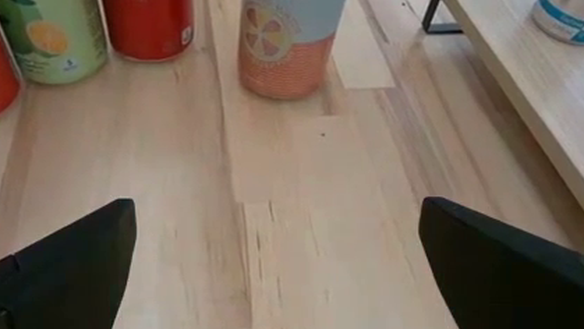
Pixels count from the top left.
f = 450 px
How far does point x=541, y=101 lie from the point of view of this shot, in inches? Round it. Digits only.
12
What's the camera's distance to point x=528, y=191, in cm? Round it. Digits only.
31
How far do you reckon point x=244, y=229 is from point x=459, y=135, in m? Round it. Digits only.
0.17
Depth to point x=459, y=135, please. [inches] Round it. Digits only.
13
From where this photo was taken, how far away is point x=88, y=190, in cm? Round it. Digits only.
26
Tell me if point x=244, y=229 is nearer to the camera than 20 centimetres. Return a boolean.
false
